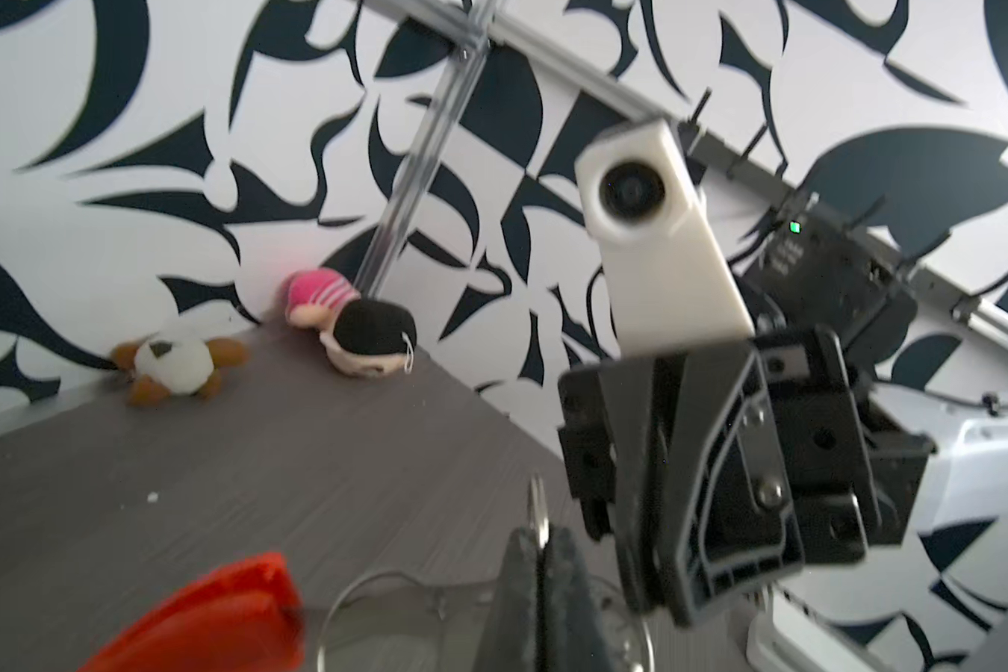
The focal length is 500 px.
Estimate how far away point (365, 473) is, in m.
0.524
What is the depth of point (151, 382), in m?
0.458
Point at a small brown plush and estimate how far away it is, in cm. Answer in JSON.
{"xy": [173, 366], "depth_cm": 47.0}
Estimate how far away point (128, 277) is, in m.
0.454
